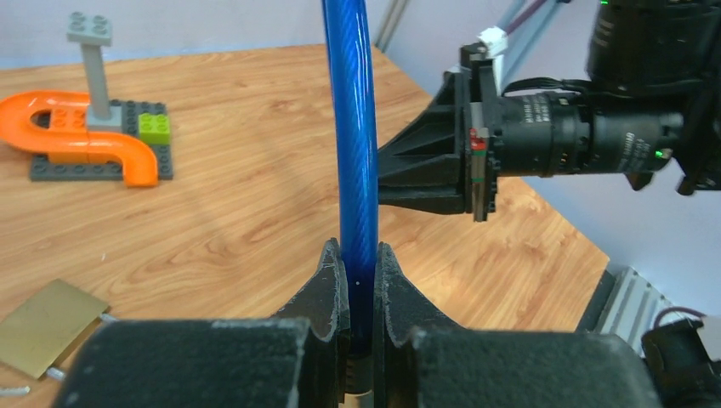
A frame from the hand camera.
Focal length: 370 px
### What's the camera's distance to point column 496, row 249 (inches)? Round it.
23in

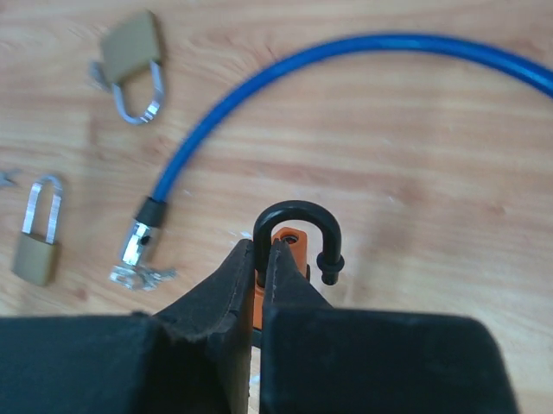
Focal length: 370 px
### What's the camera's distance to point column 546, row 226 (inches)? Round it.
9in

